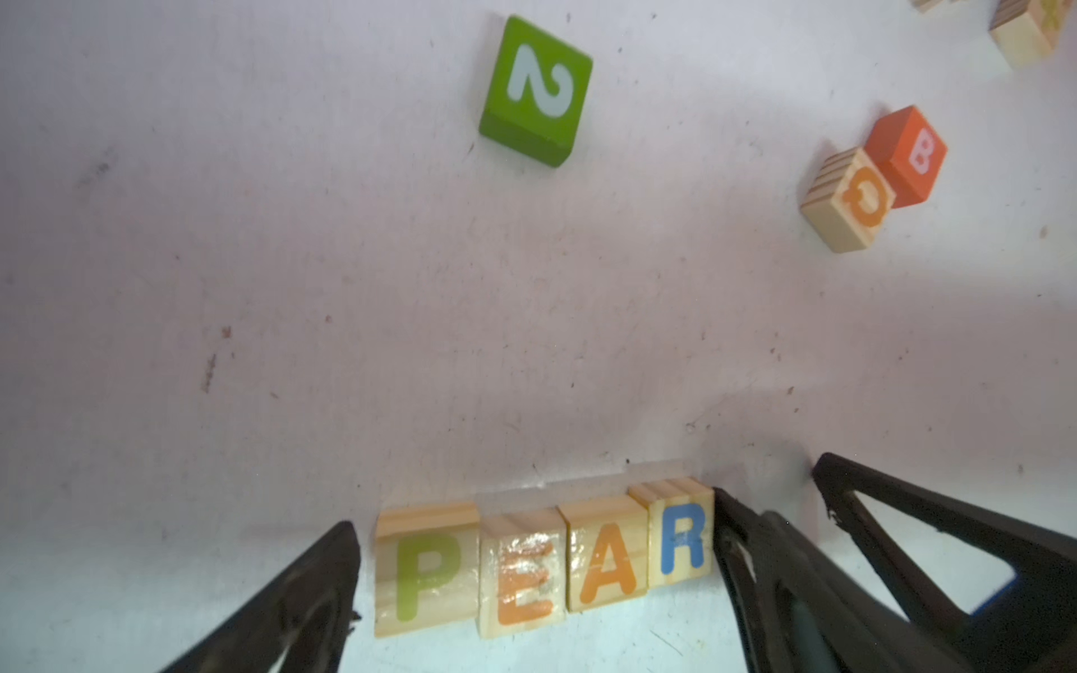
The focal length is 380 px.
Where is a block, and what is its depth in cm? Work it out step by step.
Pixel: (424, 538)
Edge pixels: (374, 569), (478, 569)
Size in the image = 478 - 374 = 104 px
Real size: about 2.9 cm
Depth = focal length * real size / size in the image = 380 * 2.9 / 104 = 10.6 cm
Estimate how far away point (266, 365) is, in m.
0.109
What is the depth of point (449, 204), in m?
0.123
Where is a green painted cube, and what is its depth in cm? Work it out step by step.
Pixel: (533, 113)
Edge pixels: (492, 80), (583, 104)
Size in the image = sqrt((583 - 492)^2 + (104 - 80)^2) = 94 px
Real size: about 2.9 cm
Depth = focal length * real size / size in the image = 380 * 2.9 / 94 = 11.7 cm
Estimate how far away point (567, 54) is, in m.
0.118
